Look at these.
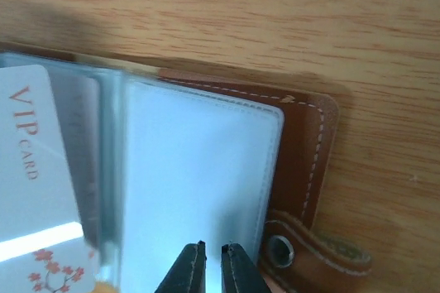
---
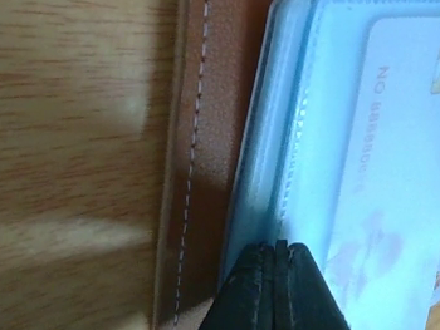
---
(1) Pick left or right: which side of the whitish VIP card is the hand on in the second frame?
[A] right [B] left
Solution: B
